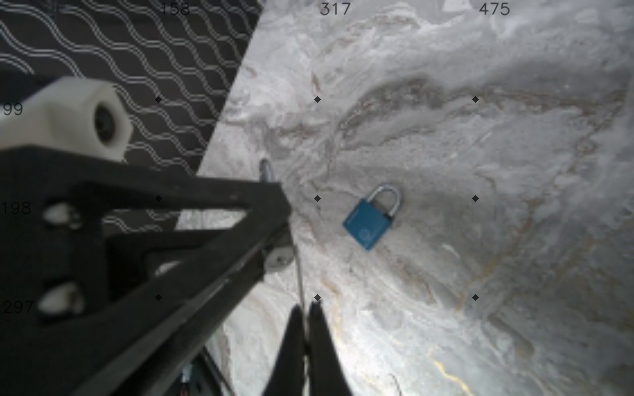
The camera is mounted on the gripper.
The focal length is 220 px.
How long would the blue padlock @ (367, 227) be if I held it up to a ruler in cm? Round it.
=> 6 cm
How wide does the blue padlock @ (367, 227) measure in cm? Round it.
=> 4 cm
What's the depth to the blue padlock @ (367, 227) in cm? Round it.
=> 21 cm
